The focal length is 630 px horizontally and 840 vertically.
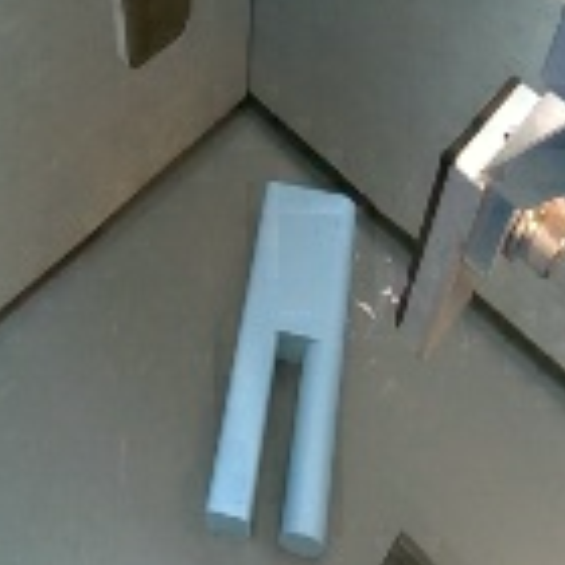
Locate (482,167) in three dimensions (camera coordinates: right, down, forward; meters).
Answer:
(0.034, -0.015, 0.109)

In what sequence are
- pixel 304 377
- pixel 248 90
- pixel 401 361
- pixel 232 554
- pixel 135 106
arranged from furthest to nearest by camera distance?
pixel 248 90, pixel 135 106, pixel 401 361, pixel 304 377, pixel 232 554

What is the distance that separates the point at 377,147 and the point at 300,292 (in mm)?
89

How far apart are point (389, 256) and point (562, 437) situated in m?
0.112

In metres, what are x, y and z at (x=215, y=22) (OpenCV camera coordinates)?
(-0.042, -0.122, 0.392)

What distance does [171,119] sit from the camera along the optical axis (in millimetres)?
376

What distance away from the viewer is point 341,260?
0.336 m

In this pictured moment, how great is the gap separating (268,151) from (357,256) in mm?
79

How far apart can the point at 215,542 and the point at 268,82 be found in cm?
22.0

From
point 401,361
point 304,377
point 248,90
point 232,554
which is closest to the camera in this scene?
point 232,554

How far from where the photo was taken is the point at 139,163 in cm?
36.5

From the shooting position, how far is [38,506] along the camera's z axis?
28.4cm

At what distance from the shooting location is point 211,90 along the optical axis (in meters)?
0.392

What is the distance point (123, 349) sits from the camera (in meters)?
0.325

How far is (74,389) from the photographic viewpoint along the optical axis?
31.2 cm

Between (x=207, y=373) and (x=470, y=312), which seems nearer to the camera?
(x=207, y=373)

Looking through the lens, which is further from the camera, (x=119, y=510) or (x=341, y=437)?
(x=341, y=437)

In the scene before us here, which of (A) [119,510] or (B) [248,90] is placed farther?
(B) [248,90]

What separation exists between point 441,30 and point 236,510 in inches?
8.86

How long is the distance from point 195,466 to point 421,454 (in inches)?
4.28

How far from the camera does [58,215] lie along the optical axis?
1.107ft

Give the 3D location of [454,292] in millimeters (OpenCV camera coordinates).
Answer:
(33, 1, 124)

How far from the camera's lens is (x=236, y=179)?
0.385m
